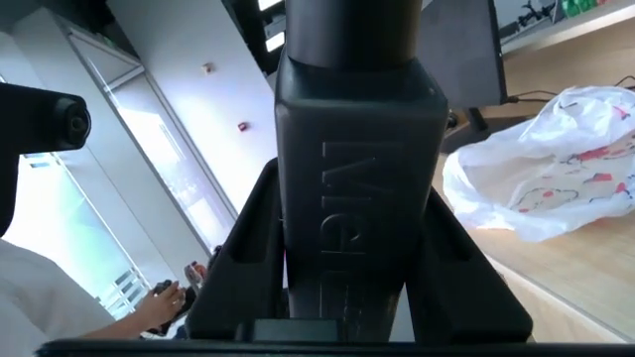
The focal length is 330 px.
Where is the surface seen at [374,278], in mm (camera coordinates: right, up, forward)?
(16, -28, 90)

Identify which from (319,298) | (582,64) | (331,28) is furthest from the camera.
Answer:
(582,64)

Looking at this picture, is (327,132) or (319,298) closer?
(327,132)

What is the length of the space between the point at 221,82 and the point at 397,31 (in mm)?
3593

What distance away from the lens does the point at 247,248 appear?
0.085m

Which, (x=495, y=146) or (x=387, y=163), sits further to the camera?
(x=495, y=146)

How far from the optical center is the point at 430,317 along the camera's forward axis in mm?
76

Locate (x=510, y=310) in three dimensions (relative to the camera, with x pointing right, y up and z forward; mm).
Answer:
(41, -28, 67)

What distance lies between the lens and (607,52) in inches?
23.56

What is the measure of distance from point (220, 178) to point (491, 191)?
130.04 inches

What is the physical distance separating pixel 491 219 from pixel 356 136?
49.6 cm

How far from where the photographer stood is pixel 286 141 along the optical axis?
66 mm

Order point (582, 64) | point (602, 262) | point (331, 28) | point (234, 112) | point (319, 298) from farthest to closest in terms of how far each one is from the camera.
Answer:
point (234, 112), point (582, 64), point (602, 262), point (319, 298), point (331, 28)

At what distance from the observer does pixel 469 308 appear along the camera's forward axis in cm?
6.7

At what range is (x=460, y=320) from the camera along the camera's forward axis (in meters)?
0.065

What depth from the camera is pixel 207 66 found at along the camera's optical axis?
3.324 meters

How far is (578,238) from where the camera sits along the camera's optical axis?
0.366m

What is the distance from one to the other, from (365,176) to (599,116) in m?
0.593

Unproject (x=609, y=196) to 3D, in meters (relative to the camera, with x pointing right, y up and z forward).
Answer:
(0.330, -0.022, 0.360)

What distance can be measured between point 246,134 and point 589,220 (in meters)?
3.349

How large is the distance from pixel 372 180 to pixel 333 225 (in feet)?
0.052

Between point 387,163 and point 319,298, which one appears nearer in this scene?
point 387,163

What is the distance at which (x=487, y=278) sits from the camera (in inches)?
2.93
